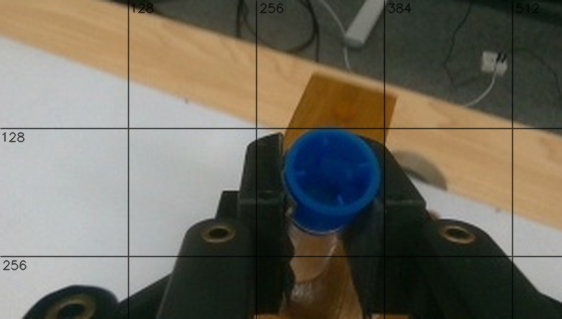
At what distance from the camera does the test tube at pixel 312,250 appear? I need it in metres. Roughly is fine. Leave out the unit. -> 0.09
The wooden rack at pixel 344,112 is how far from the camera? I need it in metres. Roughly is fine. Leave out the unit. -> 0.15
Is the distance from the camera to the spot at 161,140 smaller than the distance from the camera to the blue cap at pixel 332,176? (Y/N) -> N
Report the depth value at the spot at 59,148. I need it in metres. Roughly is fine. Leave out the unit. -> 0.24
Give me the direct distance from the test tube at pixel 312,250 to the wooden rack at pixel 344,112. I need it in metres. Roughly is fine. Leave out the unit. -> 0.08
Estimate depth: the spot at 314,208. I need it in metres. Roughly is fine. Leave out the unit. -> 0.07
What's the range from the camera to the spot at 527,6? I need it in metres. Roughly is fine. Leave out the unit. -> 1.54
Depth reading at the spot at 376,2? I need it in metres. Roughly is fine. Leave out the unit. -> 1.44
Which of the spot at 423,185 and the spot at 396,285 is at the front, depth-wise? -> spot at 396,285
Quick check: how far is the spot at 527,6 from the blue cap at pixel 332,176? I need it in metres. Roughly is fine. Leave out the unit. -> 1.81
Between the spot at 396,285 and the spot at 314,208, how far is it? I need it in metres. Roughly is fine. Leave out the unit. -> 0.02
